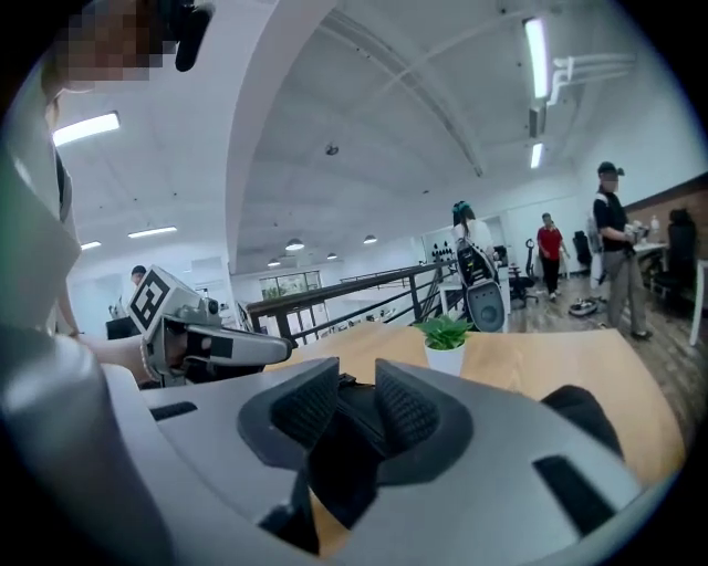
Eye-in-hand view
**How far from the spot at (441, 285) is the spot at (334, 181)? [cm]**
~372.1 centimeters.

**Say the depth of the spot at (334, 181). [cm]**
~400.1 centimeters.

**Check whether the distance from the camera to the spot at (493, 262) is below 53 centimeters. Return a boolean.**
False

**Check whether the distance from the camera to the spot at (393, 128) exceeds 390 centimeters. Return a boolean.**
False

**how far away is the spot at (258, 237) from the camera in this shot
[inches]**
~205.9 inches.

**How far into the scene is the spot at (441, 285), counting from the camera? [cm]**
~189.2 centimeters.

